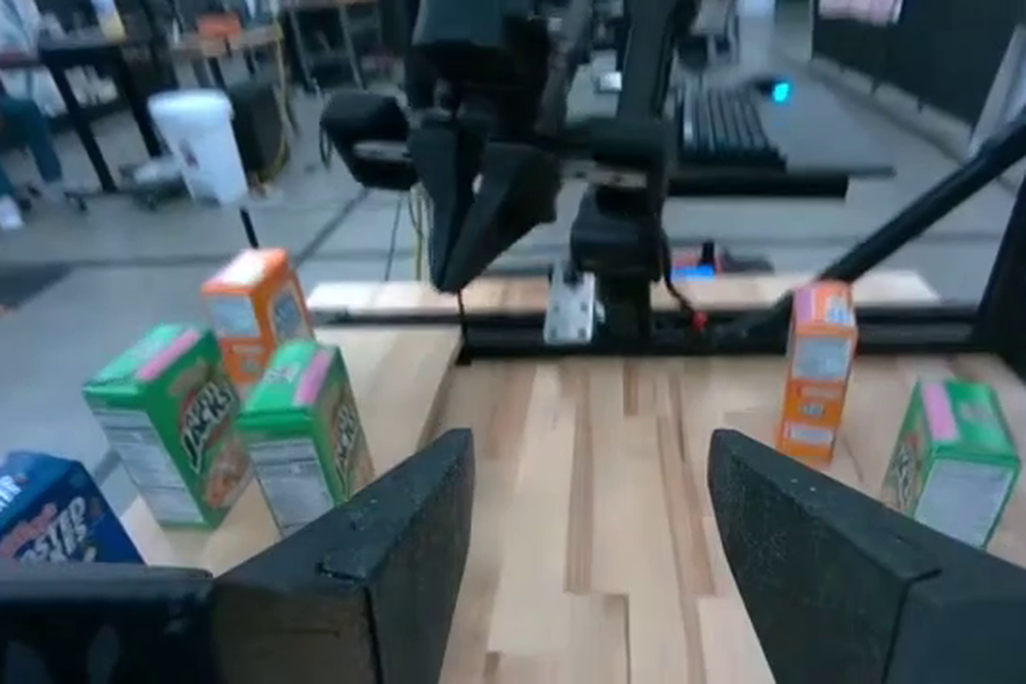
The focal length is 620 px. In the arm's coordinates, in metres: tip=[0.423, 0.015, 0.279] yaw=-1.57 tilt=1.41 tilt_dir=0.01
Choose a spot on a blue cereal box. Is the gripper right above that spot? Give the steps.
Blue cereal box: at (31, 513)
Going straight down, the gripper lands: below the image
Gap right in the image ≈ -0.252 m
Gap up in the image ≈ 0.119 m
Image right, in the arm's axes = (cos(yaw), sin(yaw)) = (cos(-1.57), sin(-1.57)) = (0.001, -1.000)
Image up, in the arm's axes = (-sin(yaw), cos(yaw)) = (1.000, 0.001)
Move = gap right × image right + gap up × image up = -0.252 × (0.001, -1.000) + 0.119 × (1.000, 0.001) = (0.119, 0.252) m
New position = tip + move = (0.423, 0.015) + (0.119, 0.252) = (0.542, 0.267) m
Distance to move = √(0.119² + 0.252²) = 0.279 m
Lined up (within 0.02 m)? 0.279 ≥ 0.02, so no
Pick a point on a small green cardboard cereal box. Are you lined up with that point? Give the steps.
Small green cardboard cereal box: at (301, 428)
Going straight down, the gripper lands: below the image
Gap right in the image ≈ -0.144 m
Gap up in the image ≈ 0.175 m
Image right, in the arm's axes = (cos(yaw), sin(yaw)) = (cos(-1.57), sin(-1.57)) = (0.001, -1.000)
Image up, in the arm's axes = (-sin(yaw), cos(yaw)) = (1.000, 0.001)
Move = gap right × image right + gap up × image up = -0.144 × (0.001, -1.000) + 0.175 × (1.000, 0.001) = (0.175, 0.144) m
New position = tip + move = (0.423, 0.015) + (0.175, 0.144) = (0.598, 0.159) m
Distance to move = √(0.175² + 0.144²) = 0.227 m
Lined up (within 0.02 m)? 0.227 ≥ 0.02, so no
